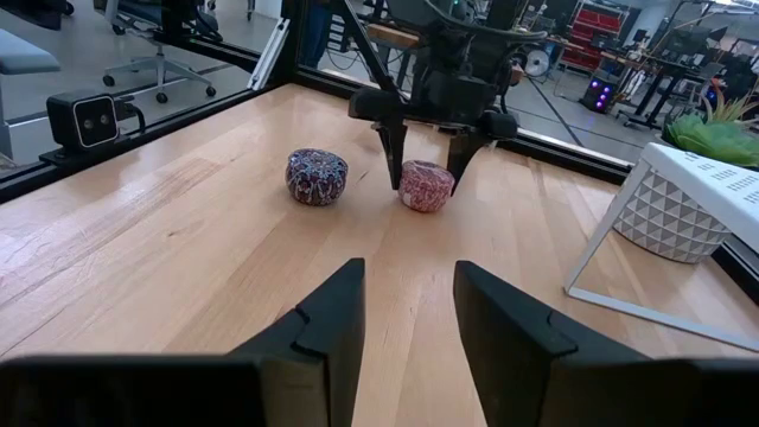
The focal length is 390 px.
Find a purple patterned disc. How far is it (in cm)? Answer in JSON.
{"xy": [317, 170], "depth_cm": 37.1}
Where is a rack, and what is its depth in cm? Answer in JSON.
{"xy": [597, 19], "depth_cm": 389.6}
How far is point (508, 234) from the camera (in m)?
0.44
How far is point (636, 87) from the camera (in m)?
3.91
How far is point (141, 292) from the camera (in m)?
0.25
